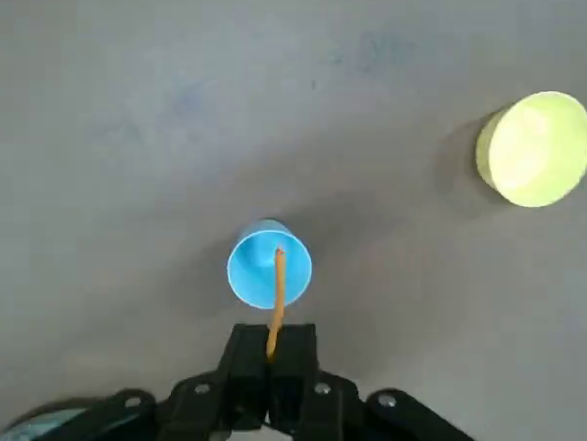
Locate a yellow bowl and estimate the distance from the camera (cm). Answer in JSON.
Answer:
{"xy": [536, 149], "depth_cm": 43.4}

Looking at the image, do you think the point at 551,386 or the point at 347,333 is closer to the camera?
the point at 347,333

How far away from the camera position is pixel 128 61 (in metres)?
0.364

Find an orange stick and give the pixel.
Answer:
(276, 298)

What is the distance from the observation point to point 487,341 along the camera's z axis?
1.610 ft

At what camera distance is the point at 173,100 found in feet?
1.235

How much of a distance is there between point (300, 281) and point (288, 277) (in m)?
0.032

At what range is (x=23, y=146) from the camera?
0.369 meters

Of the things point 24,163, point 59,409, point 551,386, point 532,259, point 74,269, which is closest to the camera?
point 24,163

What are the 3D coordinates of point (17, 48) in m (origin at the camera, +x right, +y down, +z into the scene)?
(-0.252, -0.157, 0.350)

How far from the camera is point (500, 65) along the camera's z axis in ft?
1.343

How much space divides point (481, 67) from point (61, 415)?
592 mm

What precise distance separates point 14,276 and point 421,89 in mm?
473

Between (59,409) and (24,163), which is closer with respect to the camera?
(24,163)

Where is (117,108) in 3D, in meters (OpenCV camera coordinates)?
(-0.171, -0.109, 0.372)

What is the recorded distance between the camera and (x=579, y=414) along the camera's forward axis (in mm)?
543

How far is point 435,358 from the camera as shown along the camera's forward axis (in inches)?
19.18

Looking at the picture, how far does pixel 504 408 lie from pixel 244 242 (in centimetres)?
43.9

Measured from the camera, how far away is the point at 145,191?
0.393 metres
